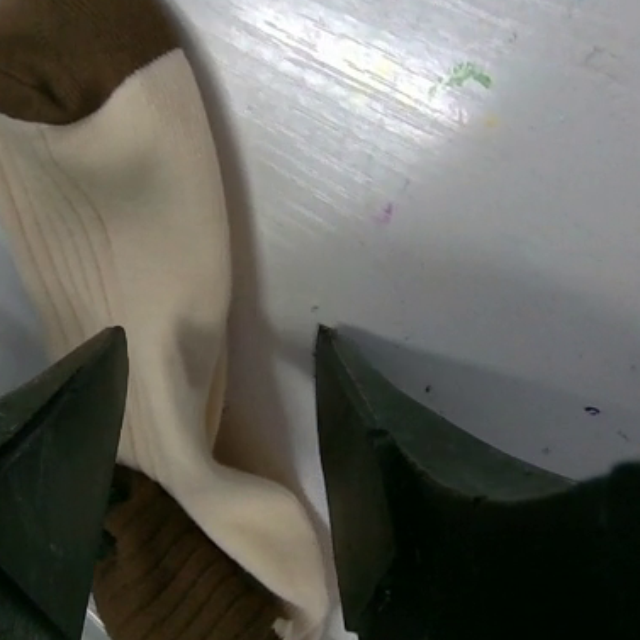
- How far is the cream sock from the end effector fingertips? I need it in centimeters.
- 5.6 cm from the fingertips.
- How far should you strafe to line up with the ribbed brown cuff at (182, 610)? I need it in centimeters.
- 1.1 cm left, roughly.
